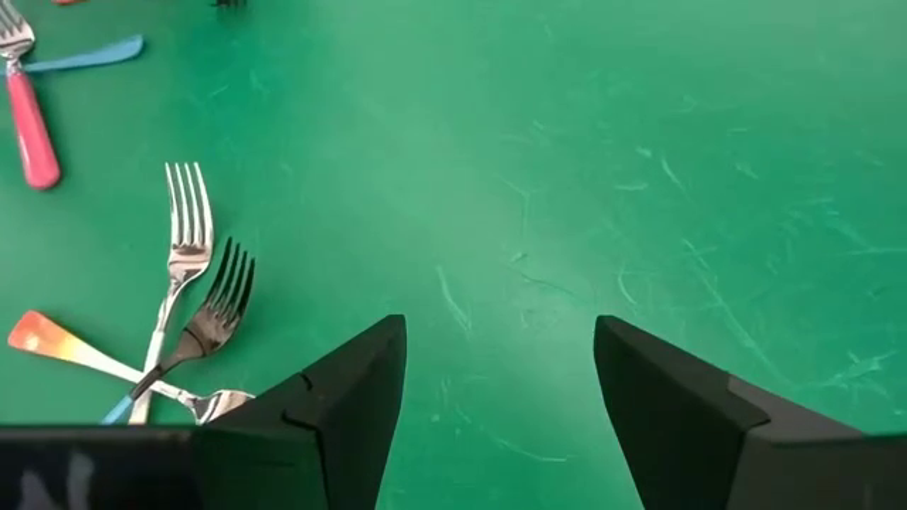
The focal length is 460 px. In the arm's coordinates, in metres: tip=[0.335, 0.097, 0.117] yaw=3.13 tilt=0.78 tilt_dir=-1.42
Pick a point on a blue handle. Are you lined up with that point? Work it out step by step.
Blue handle: at (118, 51)
Where the gripper would land if lowered straight down: (521, 395)
Offset right in the picture ~ -0.283 m
Offset up in the picture ~ 0.246 m
Picture right, in the arm's axes = (cos(yaw), sin(yaw)) = (cos(3.13), sin(3.13)) = (-1.000, 0.012)
Picture up, in the arm's axes = (-sin(yaw), cos(yaw)) = (-0.012, -1.000)
Move = offset right * picture right + offset up * picture up = -0.283 * (-1.000, 0.012) + 0.246 * (-0.012, -1.000) = (0.280, -0.249) m
Target = tip + move = (0.335, 0.097) + (0.280, -0.249) = (0.615, -0.152) m
Length of the move = sqrt(0.280**2 + (-0.249)**2) = 0.375 m
Lined up (within 0.02 m)? 0.375 >= 0.02, so no
